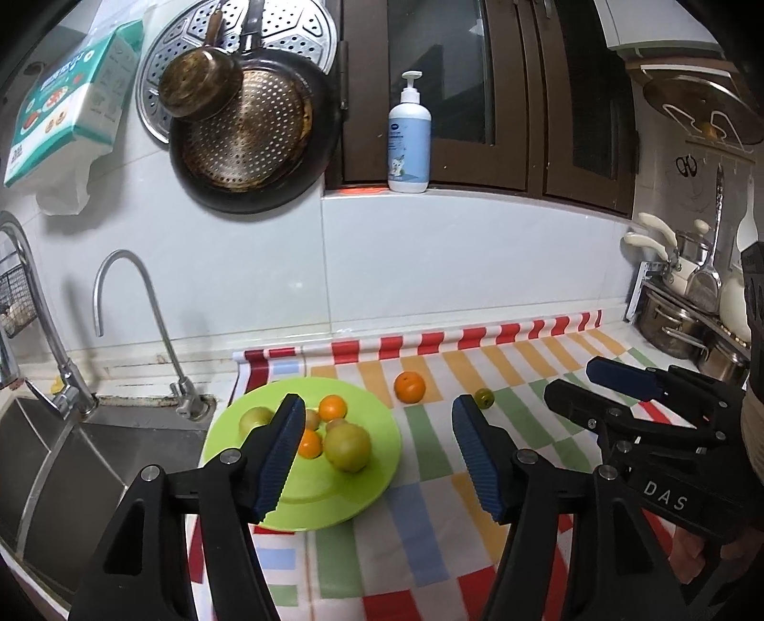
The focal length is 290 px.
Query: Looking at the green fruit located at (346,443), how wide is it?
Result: It's about 4.6 cm across.
